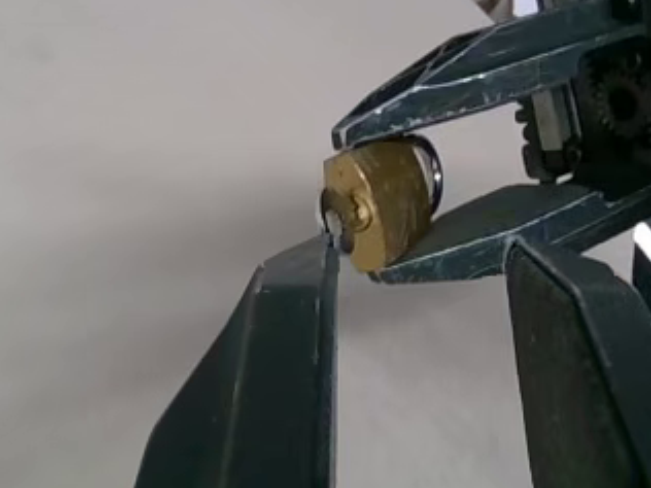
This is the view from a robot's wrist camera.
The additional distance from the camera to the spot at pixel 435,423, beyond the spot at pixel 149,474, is 25.7 cm.
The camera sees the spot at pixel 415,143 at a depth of 15.2 cm.
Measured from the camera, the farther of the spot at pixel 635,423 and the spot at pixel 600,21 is the spot at pixel 600,21.
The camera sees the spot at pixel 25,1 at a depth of 31.8 cm.
